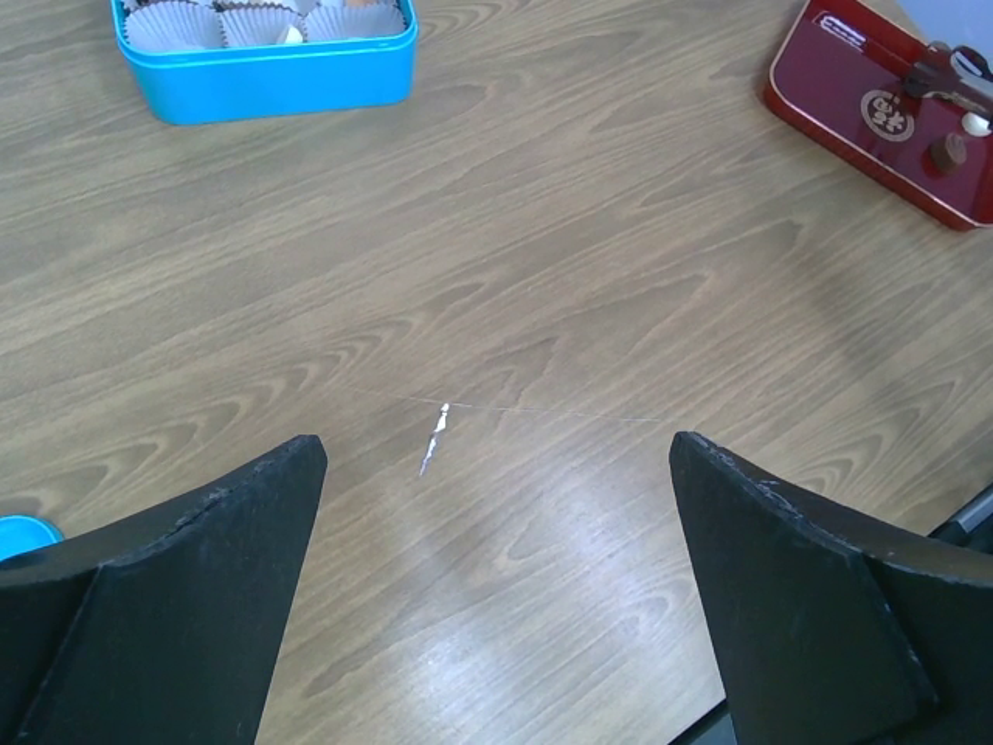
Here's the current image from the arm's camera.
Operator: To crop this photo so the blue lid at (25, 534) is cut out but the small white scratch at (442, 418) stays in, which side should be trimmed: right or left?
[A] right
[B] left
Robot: [B] left
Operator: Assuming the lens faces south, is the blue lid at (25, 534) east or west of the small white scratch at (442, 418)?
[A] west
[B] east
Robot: [B] east
